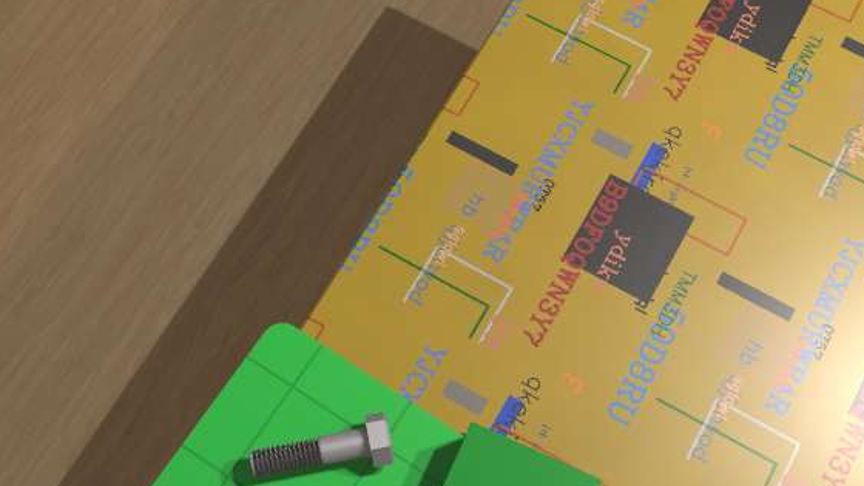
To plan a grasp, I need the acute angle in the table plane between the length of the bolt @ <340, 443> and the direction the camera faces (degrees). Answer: ~78 degrees
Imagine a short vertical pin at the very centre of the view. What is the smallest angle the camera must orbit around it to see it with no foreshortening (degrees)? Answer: ~69 degrees
